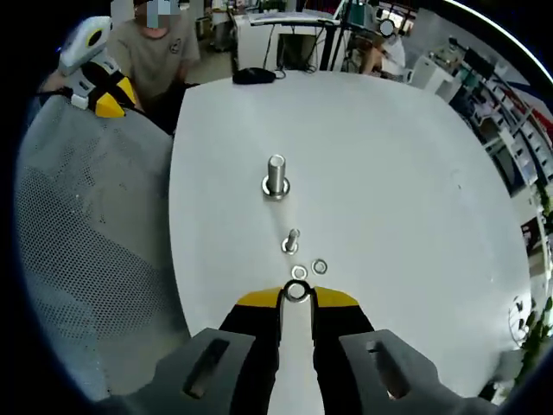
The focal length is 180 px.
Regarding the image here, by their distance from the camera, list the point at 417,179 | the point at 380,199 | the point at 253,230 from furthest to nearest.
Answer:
the point at 417,179 → the point at 380,199 → the point at 253,230

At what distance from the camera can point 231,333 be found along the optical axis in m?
0.06

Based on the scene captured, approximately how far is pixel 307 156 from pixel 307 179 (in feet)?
0.15

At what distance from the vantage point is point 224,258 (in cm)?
21.0

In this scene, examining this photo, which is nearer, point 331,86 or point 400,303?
point 400,303

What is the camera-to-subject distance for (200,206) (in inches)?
9.32

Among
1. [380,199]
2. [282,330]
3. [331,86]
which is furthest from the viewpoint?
[331,86]

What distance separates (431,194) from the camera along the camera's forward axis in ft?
0.93

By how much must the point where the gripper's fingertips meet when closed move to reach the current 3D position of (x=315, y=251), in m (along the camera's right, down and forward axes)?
(0.024, -0.001, 0.096)

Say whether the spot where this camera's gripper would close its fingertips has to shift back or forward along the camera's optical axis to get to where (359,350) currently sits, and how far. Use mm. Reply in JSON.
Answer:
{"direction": "back", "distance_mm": 81}

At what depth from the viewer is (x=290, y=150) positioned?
0.951ft

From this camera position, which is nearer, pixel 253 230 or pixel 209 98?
pixel 253 230

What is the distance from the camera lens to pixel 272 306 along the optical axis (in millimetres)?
83

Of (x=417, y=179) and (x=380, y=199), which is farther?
(x=417, y=179)

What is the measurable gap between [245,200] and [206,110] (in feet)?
0.83

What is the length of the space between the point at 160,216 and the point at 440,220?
493 mm

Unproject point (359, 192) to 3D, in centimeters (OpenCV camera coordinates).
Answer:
(10.9, -2.4, 26.6)

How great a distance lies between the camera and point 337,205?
0.25 metres

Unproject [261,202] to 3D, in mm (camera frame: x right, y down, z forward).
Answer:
(-36, -7, 246)

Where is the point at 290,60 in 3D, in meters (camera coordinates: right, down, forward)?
(0.036, -2.006, 1.901)

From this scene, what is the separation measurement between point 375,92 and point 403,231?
0.45 metres

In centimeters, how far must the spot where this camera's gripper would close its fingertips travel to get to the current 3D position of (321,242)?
10.7

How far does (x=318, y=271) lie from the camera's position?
0.21 m

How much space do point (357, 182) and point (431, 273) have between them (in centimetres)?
20.2

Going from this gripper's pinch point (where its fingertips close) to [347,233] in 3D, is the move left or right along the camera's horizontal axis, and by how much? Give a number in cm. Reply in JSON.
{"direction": "right", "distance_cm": 7.0}

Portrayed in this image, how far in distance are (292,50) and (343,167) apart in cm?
250.1

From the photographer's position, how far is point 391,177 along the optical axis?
28.8cm
